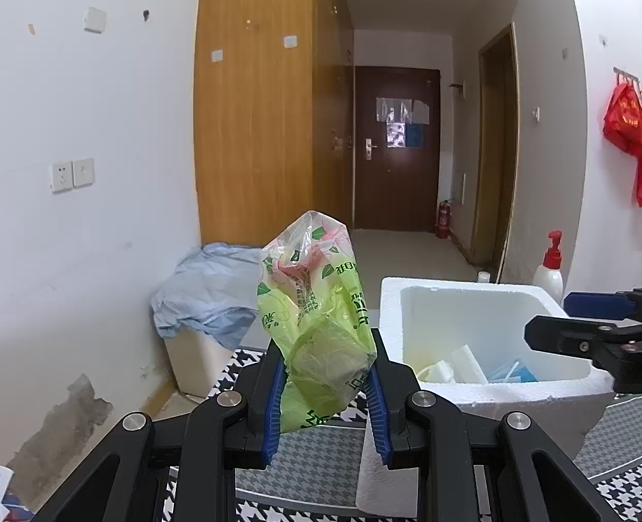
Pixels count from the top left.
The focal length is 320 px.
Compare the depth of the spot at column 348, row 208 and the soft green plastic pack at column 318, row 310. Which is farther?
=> spot at column 348, row 208
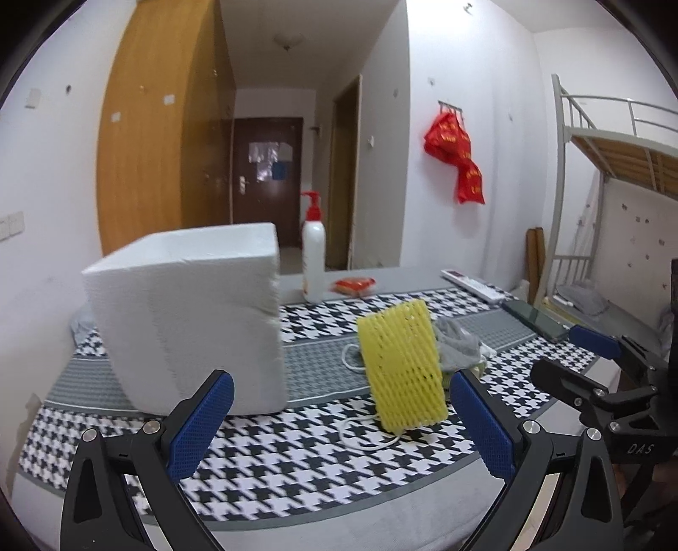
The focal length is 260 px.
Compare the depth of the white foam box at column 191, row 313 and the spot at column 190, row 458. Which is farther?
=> white foam box at column 191, row 313
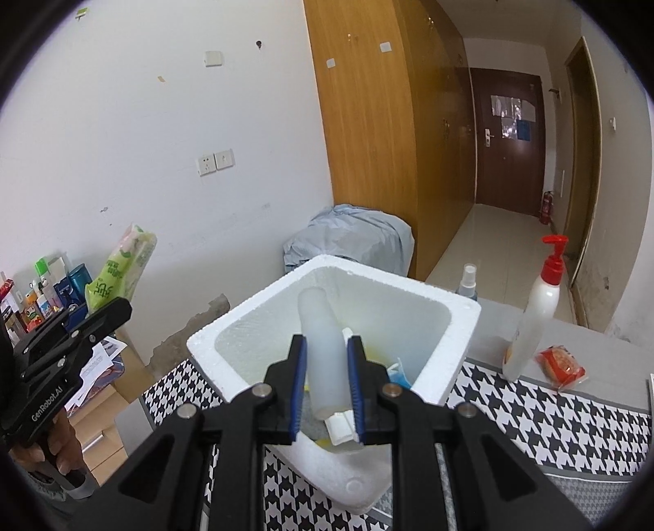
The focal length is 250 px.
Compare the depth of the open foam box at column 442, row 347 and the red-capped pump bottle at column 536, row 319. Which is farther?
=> red-capped pump bottle
